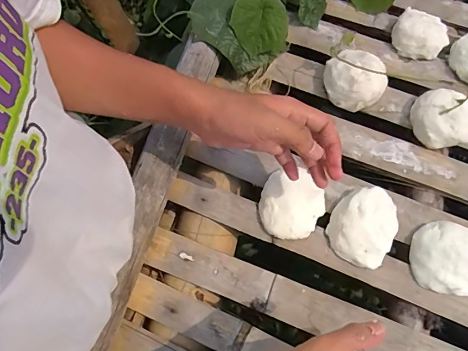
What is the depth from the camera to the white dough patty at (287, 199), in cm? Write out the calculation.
Edge pixels: (299, 167), (299, 239)
Real size across the line of sight ≈ 9.0 cm
Size in pixels = 239 - 167 = 72 px
Focal length ≈ 400 px
Distance = focal length · real size / size in pixels = 400 · 9.0 / 72 = 50.0 cm
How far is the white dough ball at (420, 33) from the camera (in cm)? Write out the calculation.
Edge pixels: (390, 34), (448, 34)
Real size across the line of sight ≈ 8.3 cm
Size in pixels = 448 - 390 = 58 px
Distance = focal length · real size / size in pixels = 400 · 8.3 / 58 = 57.2 cm
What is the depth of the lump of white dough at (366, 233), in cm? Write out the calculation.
Edge pixels: (365, 187), (365, 269)
Real size across the line of sight ≈ 10.1 cm
Size in pixels = 269 - 187 = 82 px
Distance = focal length · real size / size in pixels = 400 · 10.1 / 82 = 49.3 cm
